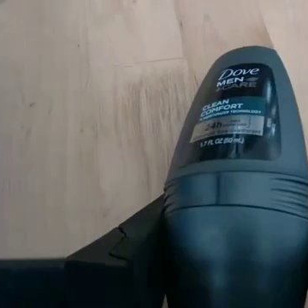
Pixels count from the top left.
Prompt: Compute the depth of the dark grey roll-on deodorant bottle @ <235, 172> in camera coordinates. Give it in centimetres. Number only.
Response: 7.3

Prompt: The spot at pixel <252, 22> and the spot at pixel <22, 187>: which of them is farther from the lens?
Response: spot at pixel <252, 22>

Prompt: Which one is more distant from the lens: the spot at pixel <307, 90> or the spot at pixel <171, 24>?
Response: spot at pixel <171, 24>

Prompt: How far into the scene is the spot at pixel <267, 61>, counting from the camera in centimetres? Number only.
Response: 10.0

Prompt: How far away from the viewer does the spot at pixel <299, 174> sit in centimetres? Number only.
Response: 7.4

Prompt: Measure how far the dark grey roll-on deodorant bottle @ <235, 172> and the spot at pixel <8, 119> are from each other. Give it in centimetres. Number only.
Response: 10.5

